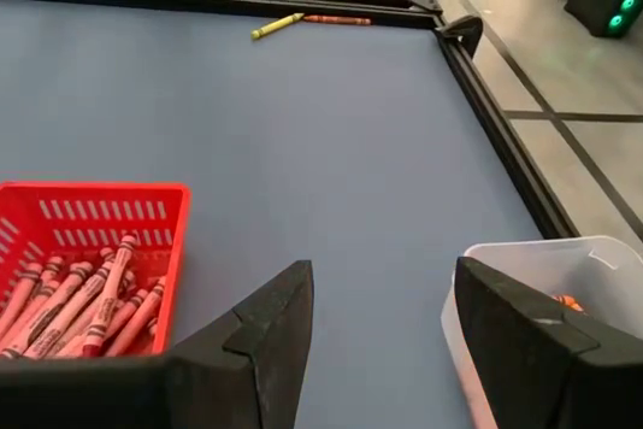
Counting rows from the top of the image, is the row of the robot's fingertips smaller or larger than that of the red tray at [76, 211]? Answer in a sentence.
The row number is larger for the robot's fingertips.
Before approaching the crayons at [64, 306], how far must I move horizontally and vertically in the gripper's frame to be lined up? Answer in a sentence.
The sideways and vertical offset from the gripper's axis to the crayons at [64, 306] is 17.7 cm left and 7.4 cm down.
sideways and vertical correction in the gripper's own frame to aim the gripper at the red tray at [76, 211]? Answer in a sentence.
Aligning the claw with the red tray at [76, 211] in the tool frame takes 18.6 cm left and 2.9 cm down.
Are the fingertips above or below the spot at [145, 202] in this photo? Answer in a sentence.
In the photo, the fingertips are below the spot at [145, 202].
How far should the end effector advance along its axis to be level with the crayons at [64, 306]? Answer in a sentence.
Along the gripper's pointing direction, the crayons at [64, 306] lies ahead of the fingertips by 10.0 cm.
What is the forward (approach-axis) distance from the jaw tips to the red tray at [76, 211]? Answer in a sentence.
Moving straight along its axis, the tool tip reaches the level of the red tray at [76, 211] after 14.1 cm.
